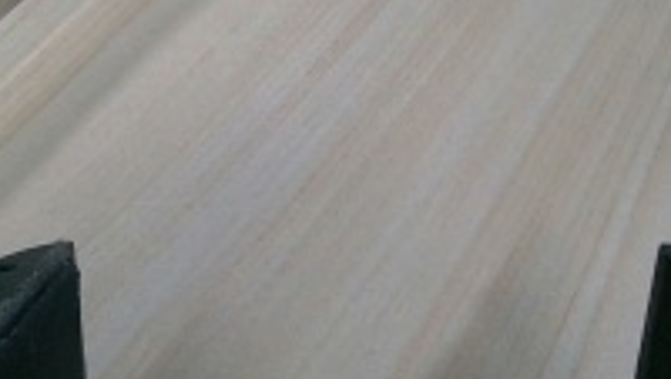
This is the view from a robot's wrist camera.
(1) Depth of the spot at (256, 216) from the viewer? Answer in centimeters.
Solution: Roughly 13.6 cm.
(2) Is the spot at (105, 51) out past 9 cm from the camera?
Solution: Yes.
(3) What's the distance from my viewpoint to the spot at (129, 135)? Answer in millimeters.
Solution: Roughly 141 mm.
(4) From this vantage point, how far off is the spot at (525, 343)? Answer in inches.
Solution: Roughly 5.2 in.
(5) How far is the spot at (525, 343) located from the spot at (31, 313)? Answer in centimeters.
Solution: Roughly 8.8 cm.
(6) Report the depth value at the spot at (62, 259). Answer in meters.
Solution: Roughly 0.084 m.
